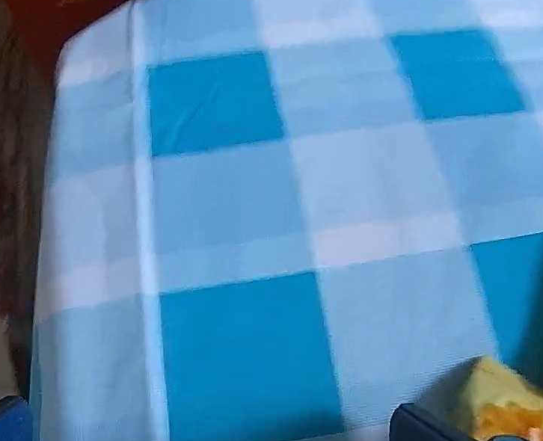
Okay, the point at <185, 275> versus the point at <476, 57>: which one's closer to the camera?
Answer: the point at <185, 275>
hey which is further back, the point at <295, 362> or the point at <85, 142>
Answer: the point at <85, 142>
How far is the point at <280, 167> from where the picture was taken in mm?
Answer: ~208 mm
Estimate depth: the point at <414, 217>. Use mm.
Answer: ~196 mm
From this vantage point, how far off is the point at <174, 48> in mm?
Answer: ~243 mm
